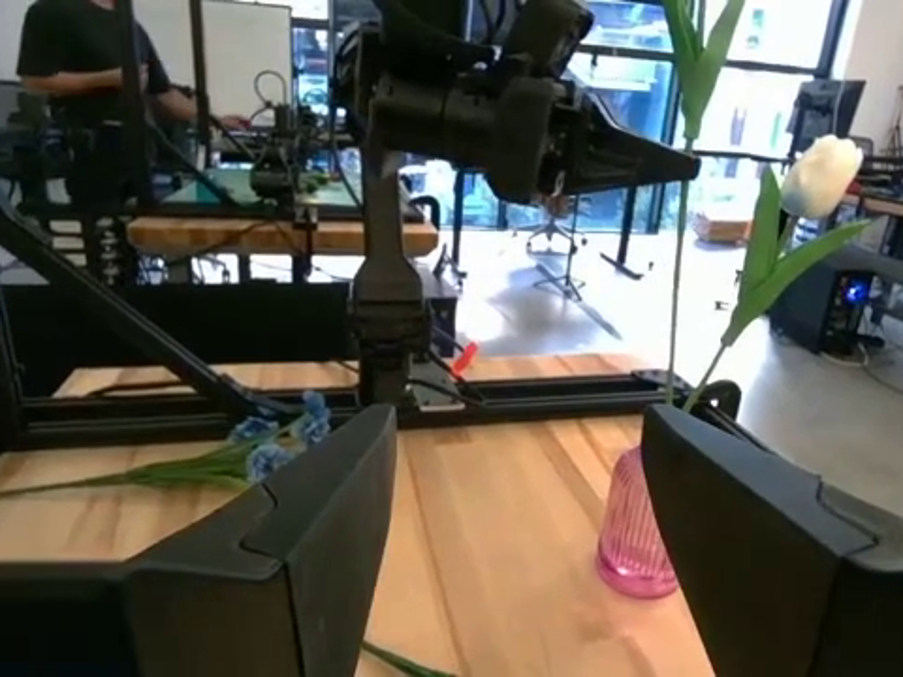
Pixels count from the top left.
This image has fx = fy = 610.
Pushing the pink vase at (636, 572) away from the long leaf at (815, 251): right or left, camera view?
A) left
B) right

A) left

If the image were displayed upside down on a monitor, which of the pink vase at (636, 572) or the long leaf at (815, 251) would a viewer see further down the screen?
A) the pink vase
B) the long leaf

B) the long leaf

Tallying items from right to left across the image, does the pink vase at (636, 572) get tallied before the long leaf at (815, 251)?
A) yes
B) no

B) no

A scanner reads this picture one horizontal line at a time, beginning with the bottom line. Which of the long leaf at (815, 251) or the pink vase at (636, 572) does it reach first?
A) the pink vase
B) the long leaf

A) the pink vase

